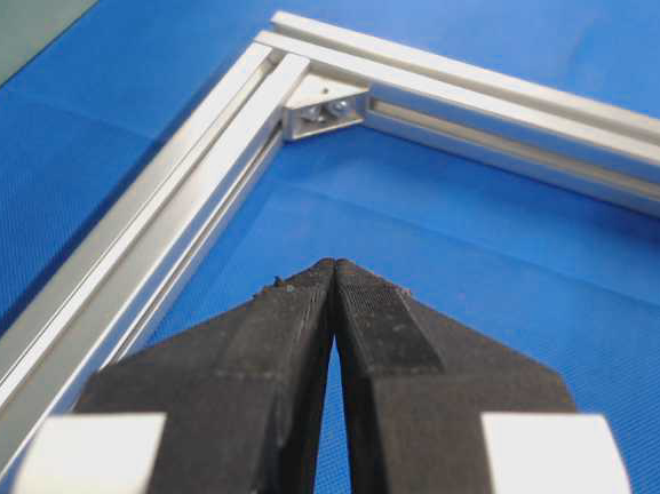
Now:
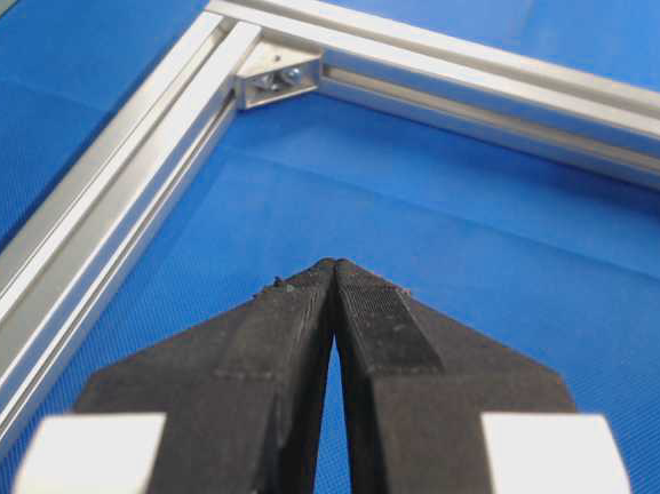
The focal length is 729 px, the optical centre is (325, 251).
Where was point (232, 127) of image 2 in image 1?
[278, 158]
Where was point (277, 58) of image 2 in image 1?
[325, 91]
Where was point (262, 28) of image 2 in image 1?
[310, 60]
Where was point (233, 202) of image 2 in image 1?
[278, 233]
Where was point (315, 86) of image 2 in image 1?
[361, 119]
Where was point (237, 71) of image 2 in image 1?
[285, 102]
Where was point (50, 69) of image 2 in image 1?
[100, 95]
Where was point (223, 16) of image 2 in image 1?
[272, 48]
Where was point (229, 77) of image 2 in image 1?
[277, 108]
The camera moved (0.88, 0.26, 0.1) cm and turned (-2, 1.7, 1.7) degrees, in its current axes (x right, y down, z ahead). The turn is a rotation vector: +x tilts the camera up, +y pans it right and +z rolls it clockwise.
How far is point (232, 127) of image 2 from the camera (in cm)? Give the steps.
Match in image 1: (278, 158)
Lens distortion: small
Without the rotation = (278, 158) rotated by (2, -1.7, -1.7) degrees = (253, 134)
Shift in x = 253 − 232 = 21 px
Pixels from centre = 253 − 325 = -72 px
Depth = (focal length × move right − pixels from centre × move ahead) ÷ shift = (729 × 0.88 − (-72) × 0.1) ÷ 21 = (641.52 − (-7.2)) ÷ 21 = 648.72 ÷ 21 = 30.9 cm
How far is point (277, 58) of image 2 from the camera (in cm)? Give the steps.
Match in image 1: (325, 91)
Lens distortion: small
Without the rotation = (325, 91) rotated by (2, -1.7, -1.7) degrees = (298, 64)
Shift in x = 298 − 277 = 21 px
Pixels from centre = 298 − 325 = -27 px
Depth = (focal length × move right − pixels from centre × move ahead) ÷ shift = (729 × 0.88 − (-27) × 0.1) ÷ 21 = (641.52 − (-2.7)) ÷ 21 = 644.22 ÷ 21 = 30.7 cm
